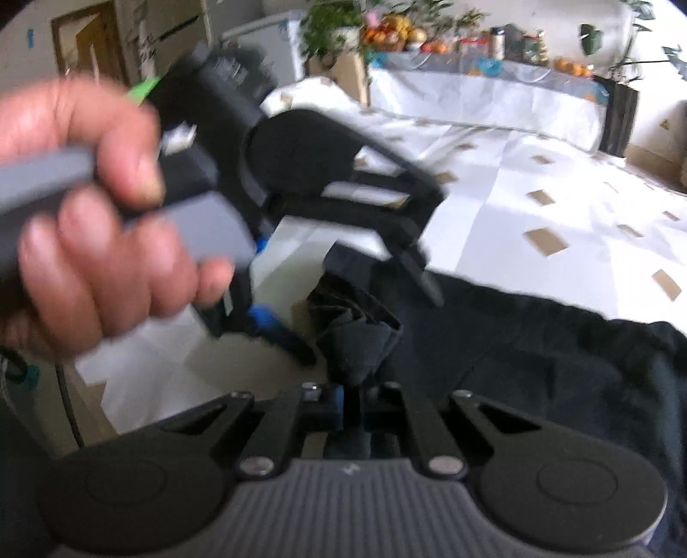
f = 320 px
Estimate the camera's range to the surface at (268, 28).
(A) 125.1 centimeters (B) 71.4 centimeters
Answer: A
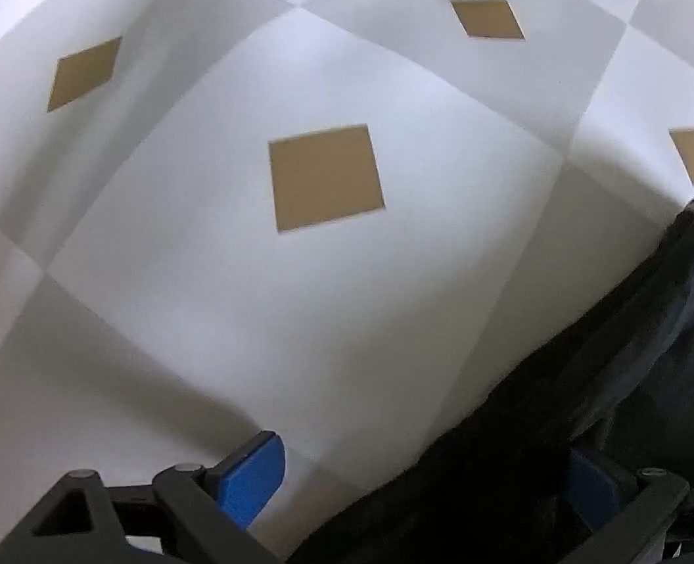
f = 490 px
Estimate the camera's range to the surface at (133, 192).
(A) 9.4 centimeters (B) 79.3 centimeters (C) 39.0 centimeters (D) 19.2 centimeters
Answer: D
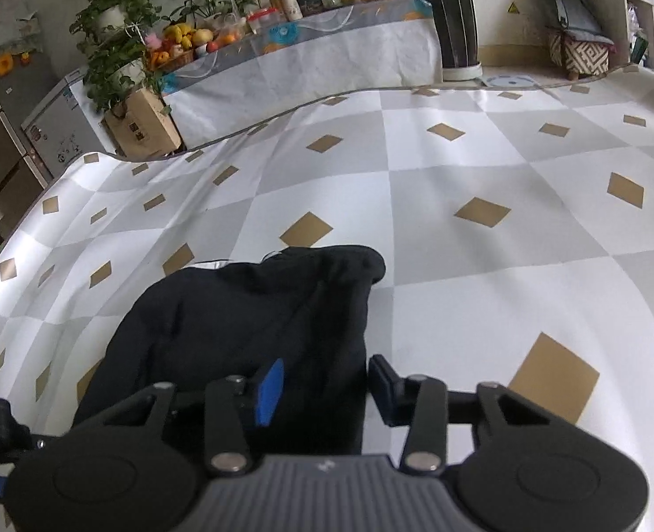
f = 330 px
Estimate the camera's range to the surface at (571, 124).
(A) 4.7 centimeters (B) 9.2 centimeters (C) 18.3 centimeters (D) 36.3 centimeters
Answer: D
